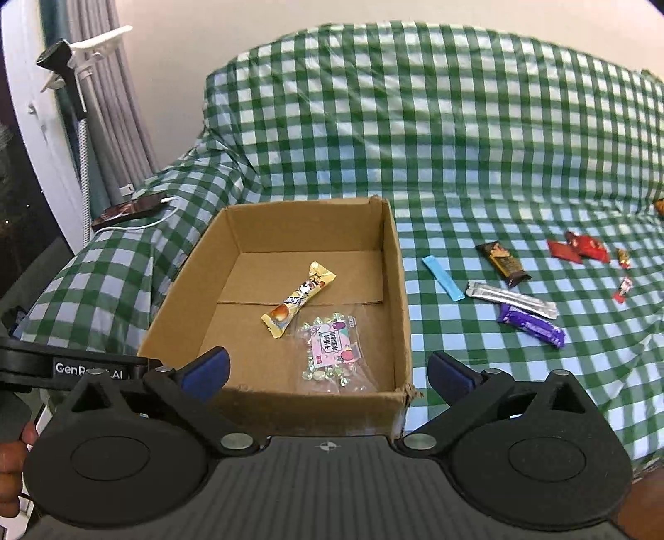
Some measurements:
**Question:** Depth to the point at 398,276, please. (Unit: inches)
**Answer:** about 13.5 inches

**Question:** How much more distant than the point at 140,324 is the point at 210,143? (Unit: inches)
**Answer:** about 11.7 inches

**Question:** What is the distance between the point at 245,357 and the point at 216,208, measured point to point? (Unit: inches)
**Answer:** about 14.0 inches

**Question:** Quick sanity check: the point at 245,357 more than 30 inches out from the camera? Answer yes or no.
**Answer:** no

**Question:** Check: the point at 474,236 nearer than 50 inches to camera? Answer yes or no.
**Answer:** yes

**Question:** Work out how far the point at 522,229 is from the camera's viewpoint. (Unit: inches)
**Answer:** about 22.8 inches

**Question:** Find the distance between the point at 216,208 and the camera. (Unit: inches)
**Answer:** about 24.2 inches

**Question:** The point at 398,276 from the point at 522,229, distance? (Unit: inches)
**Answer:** about 17.0 inches

